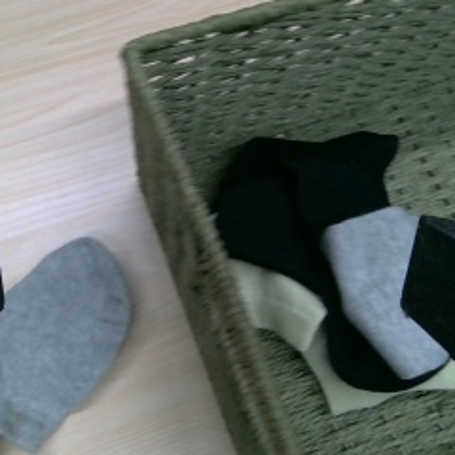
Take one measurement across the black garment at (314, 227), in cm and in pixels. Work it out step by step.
Real size ≈ 13.4 cm
Opposite edges: (300, 143), (340, 376)
Size in pixels = sqrt((340 - 300)^2 + (376 - 143)^2) = 236 px
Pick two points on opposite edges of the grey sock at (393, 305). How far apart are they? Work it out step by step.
Real size ≈ 7.7 cm
Opposite edges: (365, 214), (415, 375)
Size in pixels = sqrt((415 - 365)^2 + (375 - 214)^2) = 169 px
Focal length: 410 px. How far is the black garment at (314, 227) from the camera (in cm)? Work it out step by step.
Depth = focal length * real size / size in pixels = 410 * 13.4 / 236 = 23.3 cm
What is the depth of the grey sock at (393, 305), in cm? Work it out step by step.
Depth = focal length * real size / size in pixels = 410 * 7.7 / 169 = 18.7 cm
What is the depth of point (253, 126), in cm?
25.8
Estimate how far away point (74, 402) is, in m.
0.232
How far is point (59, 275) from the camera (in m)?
0.247
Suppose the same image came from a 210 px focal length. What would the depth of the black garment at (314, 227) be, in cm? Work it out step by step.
Depth = focal length * real size / size in pixels = 210 * 13.4 / 236 = 11.9 cm
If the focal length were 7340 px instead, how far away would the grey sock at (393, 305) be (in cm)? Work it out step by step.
Depth = focal length * real size / size in pixels = 7340 * 7.7 / 169 = 334.4 cm
